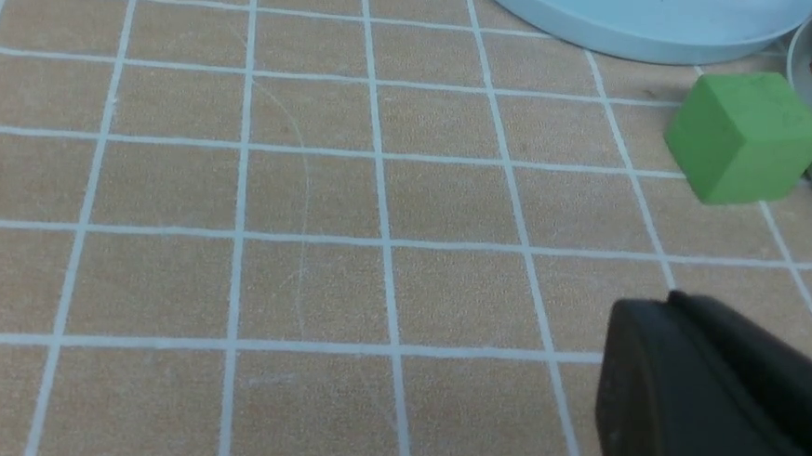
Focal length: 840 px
Is the green cube seen at (747, 135) less than 2 cm in width? no
Does the green cube seen at (747, 135) need to be pushed right or left to be horizontally centred in the photo? left
